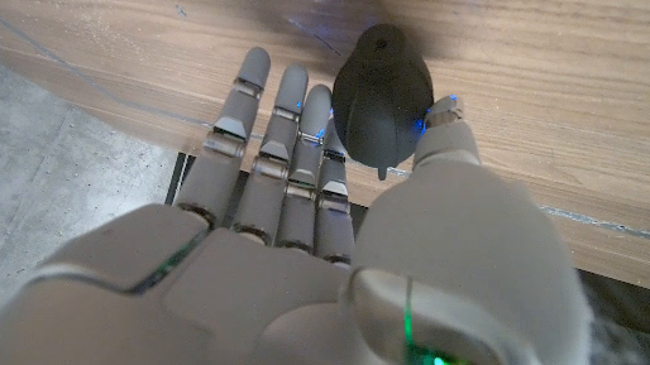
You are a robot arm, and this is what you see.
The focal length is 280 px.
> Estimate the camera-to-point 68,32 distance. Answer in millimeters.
271 mm
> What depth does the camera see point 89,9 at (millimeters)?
222 mm
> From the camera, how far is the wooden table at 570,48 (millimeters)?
129 mm
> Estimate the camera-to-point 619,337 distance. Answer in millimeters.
485 mm
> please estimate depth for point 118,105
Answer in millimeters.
459 mm
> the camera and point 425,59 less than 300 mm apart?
yes
